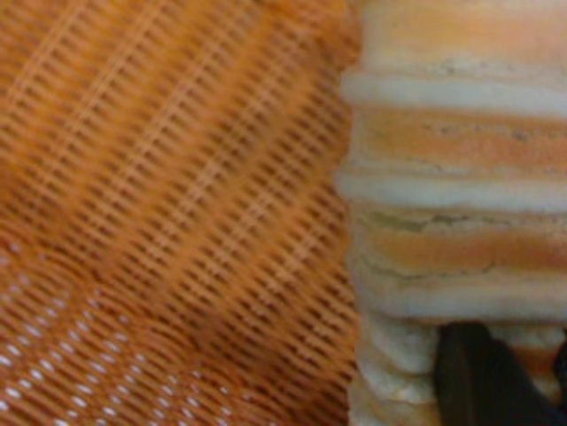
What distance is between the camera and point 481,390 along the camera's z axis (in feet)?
0.300

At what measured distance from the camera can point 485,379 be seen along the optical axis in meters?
0.095

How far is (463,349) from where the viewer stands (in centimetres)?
10.6

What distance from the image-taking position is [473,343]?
10.7cm
